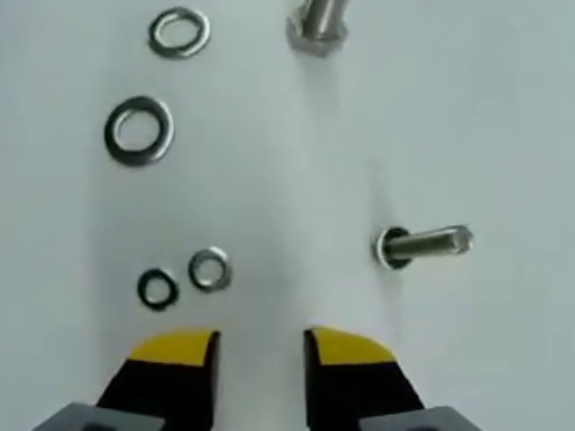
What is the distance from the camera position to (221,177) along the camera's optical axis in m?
0.152

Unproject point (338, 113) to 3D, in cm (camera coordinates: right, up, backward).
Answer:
(2.6, 5.0, -16.5)

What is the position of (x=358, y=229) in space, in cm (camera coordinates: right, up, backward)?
(3.3, -0.7, -15.8)

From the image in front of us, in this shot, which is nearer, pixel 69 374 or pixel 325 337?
pixel 325 337

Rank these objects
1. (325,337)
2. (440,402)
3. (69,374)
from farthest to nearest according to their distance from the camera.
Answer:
(440,402) > (69,374) > (325,337)

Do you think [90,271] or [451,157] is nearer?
[90,271]

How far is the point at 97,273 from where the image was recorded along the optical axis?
0.138 metres

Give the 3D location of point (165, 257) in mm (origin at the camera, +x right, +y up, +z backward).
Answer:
(-52, -19, -144)

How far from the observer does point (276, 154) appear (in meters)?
0.157

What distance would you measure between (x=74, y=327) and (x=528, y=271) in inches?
9.62

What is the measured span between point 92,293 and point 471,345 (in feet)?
0.622

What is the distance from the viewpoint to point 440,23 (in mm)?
187

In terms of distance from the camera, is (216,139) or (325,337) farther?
(216,139)

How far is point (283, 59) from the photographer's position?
165 millimetres

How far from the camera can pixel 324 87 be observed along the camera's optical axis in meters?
0.166

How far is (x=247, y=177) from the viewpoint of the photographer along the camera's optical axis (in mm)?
154

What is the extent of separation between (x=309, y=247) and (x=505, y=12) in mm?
247

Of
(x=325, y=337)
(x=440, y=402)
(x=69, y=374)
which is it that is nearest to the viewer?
(x=325, y=337)

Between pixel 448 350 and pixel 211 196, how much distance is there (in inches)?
5.55

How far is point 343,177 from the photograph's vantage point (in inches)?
6.31

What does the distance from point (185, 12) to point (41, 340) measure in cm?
19.0

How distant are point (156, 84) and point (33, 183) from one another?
3.20 inches

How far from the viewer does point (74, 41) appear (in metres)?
0.151
